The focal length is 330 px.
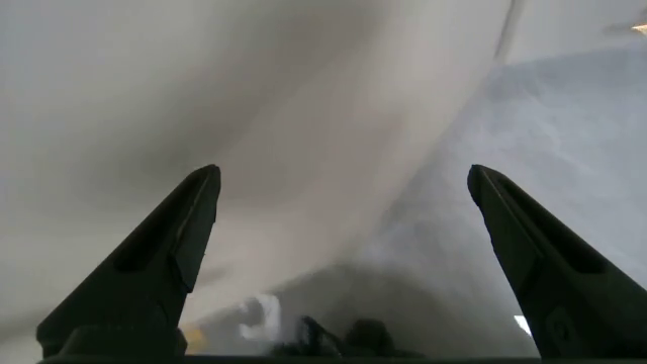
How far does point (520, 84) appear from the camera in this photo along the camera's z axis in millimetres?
654

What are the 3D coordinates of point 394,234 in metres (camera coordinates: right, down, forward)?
(0.158, 0.114, 0.716)

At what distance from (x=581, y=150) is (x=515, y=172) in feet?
0.38

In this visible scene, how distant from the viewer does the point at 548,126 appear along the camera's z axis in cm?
62.8

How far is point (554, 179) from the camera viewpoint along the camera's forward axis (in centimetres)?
61.6

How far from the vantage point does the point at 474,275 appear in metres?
0.65

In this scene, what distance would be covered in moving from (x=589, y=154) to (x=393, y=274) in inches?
16.96

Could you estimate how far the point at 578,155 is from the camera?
0.61 metres

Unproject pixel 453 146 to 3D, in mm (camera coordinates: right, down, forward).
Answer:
(275, -73, 690)

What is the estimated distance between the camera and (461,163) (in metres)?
0.68

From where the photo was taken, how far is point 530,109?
2.109 ft

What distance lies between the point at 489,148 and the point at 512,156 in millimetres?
43

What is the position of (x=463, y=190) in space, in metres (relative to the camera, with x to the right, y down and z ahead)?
(0.290, 0.020, 0.677)

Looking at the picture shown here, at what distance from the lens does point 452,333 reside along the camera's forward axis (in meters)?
0.66

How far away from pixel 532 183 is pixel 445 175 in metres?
0.16

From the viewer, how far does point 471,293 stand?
0.65 metres

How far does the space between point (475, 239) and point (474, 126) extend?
0.23 meters

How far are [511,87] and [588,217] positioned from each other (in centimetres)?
28.1
